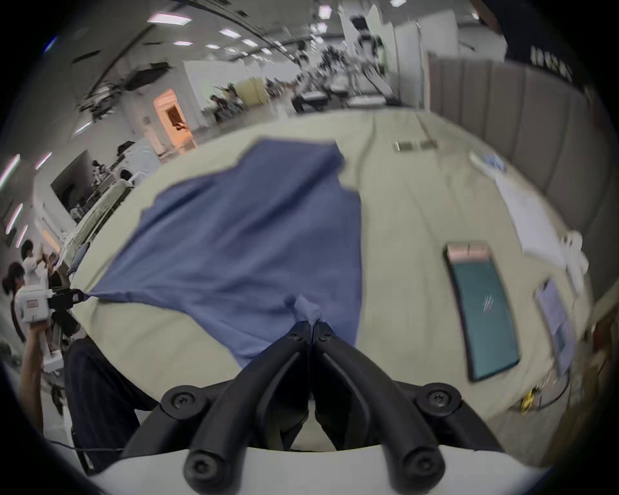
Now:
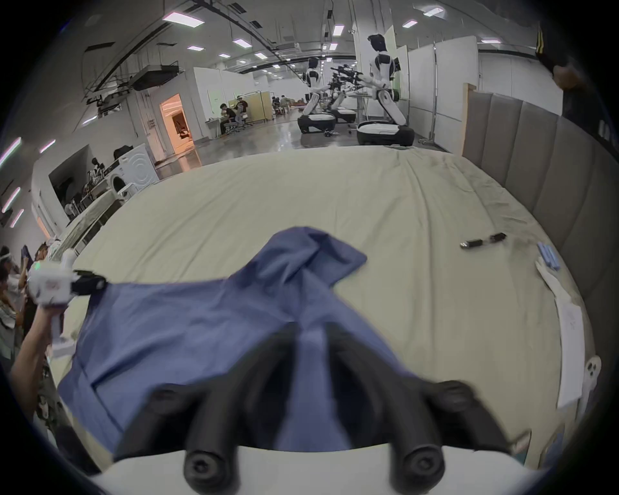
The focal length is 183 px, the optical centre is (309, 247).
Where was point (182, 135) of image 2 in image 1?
[178, 128]
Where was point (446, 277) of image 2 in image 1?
[377, 157]
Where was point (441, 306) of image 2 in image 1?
[370, 166]
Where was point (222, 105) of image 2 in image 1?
[213, 95]
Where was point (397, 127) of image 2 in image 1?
[383, 97]
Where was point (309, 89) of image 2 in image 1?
[300, 70]
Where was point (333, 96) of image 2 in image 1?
[324, 75]
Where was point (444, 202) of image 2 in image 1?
[390, 132]
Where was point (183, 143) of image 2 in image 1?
[180, 135]
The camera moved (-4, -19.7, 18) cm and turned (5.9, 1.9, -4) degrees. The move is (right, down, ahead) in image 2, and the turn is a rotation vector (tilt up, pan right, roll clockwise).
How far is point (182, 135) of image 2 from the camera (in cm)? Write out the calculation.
Match in image 1: (178, 128)
Lens distortion: too large to triangulate
Depth by eye ≈ 560.0 cm
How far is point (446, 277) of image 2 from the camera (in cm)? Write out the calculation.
Match in image 1: (377, 157)
Lens distortion: too large to triangulate
Depth by eye ≈ 21.0 cm
